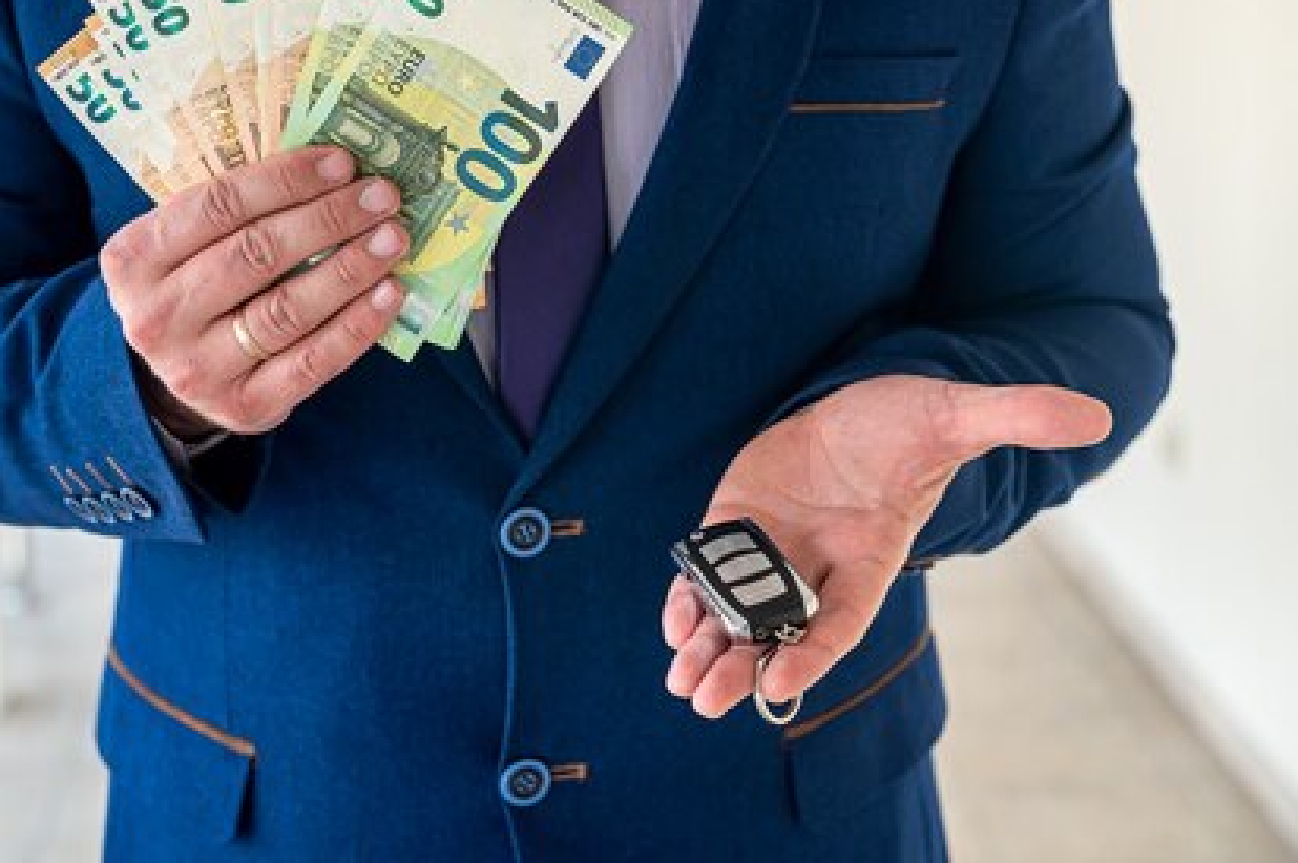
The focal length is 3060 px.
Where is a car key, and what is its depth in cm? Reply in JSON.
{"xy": [748, 593], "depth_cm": 100.6}
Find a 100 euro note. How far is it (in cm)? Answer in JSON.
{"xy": [464, 102], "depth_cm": 108.0}
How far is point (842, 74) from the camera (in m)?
1.127
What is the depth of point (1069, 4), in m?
1.190
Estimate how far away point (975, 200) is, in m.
1.206
